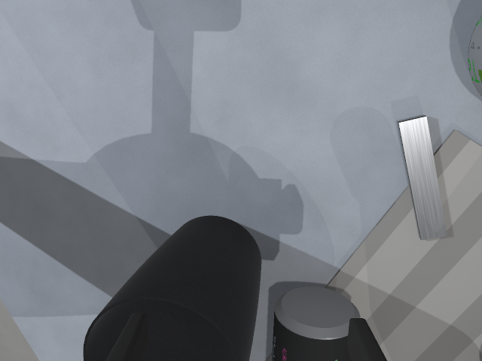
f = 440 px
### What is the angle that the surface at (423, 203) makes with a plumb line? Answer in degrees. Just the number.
90

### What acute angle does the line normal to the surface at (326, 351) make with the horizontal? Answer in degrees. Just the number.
76

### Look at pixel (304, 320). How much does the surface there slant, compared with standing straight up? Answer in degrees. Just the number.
0

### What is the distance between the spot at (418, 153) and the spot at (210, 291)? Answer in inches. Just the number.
5.8

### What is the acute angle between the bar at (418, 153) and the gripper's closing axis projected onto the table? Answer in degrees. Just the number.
74

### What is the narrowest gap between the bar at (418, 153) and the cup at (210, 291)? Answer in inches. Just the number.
4.0

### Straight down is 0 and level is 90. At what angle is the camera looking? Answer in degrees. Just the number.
20

